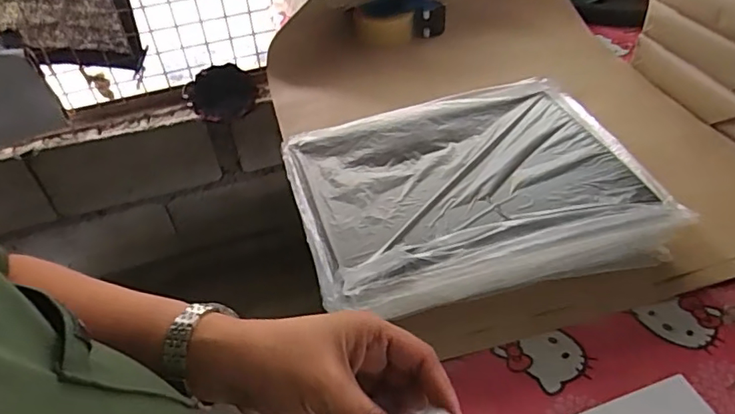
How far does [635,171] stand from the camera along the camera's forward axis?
0.630m

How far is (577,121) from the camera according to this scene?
0.710 metres

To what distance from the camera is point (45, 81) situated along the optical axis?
1.123m

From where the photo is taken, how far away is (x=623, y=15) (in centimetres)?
102.0

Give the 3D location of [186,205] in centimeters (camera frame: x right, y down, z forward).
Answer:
(-47.3, -0.3, 137.9)

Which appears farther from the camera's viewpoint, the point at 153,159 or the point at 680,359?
the point at 153,159

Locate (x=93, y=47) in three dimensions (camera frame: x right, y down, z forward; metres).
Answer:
(-0.598, -0.349, 1.153)

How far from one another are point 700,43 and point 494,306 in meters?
0.530

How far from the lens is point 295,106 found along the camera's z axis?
88.2cm

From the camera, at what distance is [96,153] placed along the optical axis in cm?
124.9

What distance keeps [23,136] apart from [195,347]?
111.0cm

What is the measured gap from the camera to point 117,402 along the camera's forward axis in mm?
226

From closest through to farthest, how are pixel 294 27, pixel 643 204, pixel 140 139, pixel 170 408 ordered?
pixel 170 408 < pixel 643 204 < pixel 294 27 < pixel 140 139

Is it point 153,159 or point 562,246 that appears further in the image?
point 153,159

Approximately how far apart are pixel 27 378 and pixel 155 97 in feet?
3.806

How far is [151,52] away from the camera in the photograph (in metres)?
1.187

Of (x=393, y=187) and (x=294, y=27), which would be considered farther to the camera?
(x=294, y=27)

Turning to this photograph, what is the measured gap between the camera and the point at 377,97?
94.5cm

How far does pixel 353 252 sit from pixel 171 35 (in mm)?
867

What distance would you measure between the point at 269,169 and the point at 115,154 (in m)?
0.367

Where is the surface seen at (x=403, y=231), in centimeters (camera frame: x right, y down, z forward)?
(4.0, 2.7, 58.5)

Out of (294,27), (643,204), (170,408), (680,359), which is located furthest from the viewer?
(294,27)

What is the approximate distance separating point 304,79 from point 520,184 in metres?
0.462
